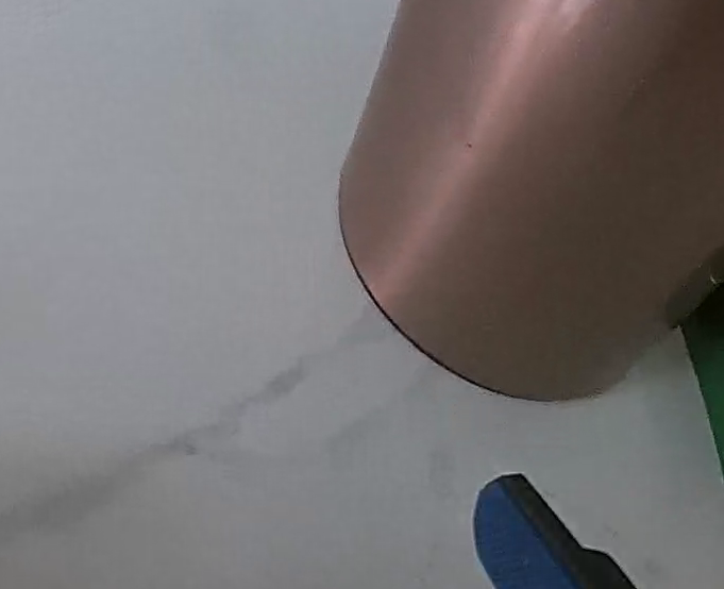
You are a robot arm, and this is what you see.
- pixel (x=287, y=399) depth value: 20.6 cm.
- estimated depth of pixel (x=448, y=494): 20.2 cm.
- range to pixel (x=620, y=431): 23.1 cm.
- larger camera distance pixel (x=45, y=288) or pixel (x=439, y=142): Pixel (x=45, y=288).
